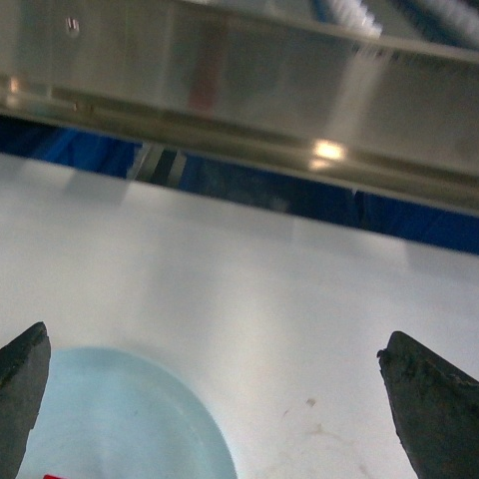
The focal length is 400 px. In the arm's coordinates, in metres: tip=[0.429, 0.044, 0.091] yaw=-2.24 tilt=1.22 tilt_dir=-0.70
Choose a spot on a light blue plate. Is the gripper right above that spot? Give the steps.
Light blue plate: at (117, 418)
Going straight down, the gripper lands at: (168, 473)
Offset right in the picture ≈ -0.034 m
Offset up in the picture ≈ 0.029 m
Picture right, in the arm's axes = (cos(yaw), sin(yaw)) = (cos(-2.24), sin(-2.24)) = (-0.620, -0.784)
Picture up, in the arm's axes = (-sin(yaw), cos(yaw)) = (0.784, -0.620)
Move = offset right × picture right + offset up × picture up = -0.034 × (-0.620, -0.784) + 0.029 × (0.784, -0.620) = (0.044, 0.009) m
New position = tip + move = (0.429, 0.044) + (0.044, 0.009) = (0.473, 0.053) m
Length of the move = √(0.044² + 0.009²) = 0.045 m
Lined up (within 0.02 m)? 0.045 ≥ 0.02, so no
